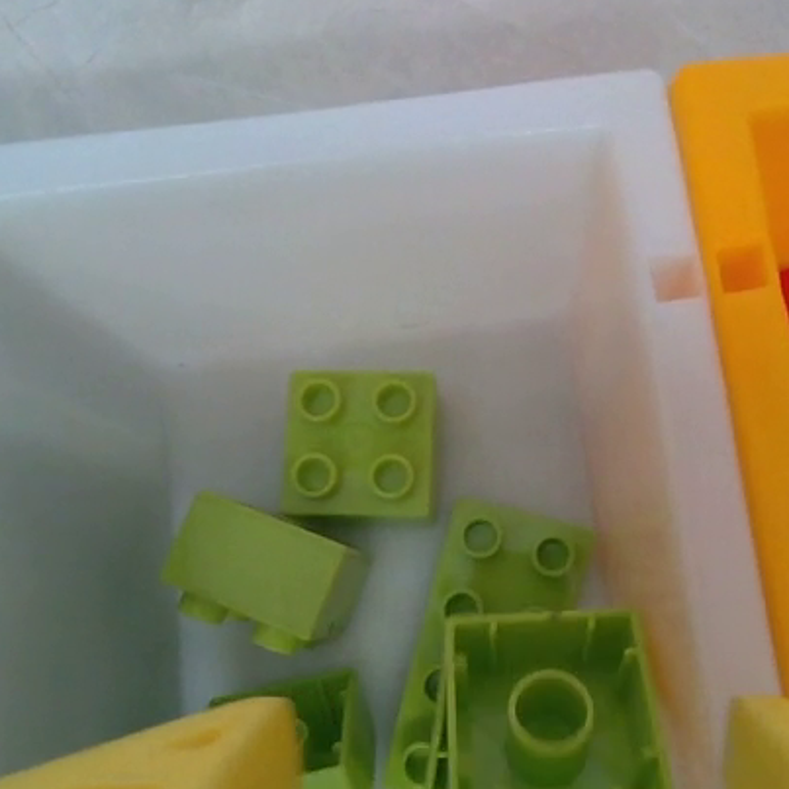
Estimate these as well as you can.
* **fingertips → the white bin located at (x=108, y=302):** 4.4 inches
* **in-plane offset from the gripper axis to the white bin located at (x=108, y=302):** left by 3.0 inches / up by 1.3 inches
